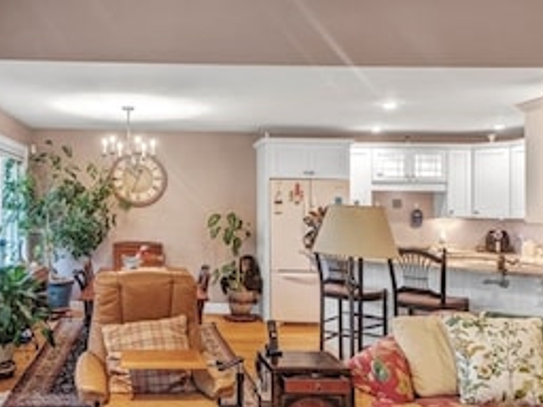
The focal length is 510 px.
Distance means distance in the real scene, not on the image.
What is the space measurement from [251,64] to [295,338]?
9.78 ft

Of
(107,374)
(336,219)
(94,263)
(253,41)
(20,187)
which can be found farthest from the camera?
(94,263)

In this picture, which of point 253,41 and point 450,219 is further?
point 450,219

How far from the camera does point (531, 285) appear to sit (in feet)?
13.8

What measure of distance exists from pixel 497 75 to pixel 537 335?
216 cm

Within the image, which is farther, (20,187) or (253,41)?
(20,187)

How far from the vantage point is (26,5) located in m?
3.35

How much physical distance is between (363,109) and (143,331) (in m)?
3.38

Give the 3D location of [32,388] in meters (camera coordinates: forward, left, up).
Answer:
(3.38, 1.78, -1.39)

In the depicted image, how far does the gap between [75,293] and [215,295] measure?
1.84 m

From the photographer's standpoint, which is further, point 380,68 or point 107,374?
point 380,68

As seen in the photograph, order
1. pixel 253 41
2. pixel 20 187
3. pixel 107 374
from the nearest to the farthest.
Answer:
pixel 107 374, pixel 253 41, pixel 20 187

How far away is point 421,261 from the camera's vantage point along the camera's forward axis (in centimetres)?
436

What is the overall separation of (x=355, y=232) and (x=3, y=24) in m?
2.71

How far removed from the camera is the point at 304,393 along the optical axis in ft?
8.36

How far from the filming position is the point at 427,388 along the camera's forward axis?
260 centimetres

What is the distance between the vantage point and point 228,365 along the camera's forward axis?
264 cm

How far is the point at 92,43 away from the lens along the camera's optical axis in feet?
11.4

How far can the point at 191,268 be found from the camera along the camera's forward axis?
6535mm

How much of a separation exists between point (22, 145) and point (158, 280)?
373cm

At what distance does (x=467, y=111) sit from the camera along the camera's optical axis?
5575 mm

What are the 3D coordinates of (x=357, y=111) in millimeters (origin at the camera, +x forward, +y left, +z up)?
(5340, -719, 854)

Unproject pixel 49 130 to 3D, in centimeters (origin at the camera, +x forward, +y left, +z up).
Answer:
(606, 284, 93)
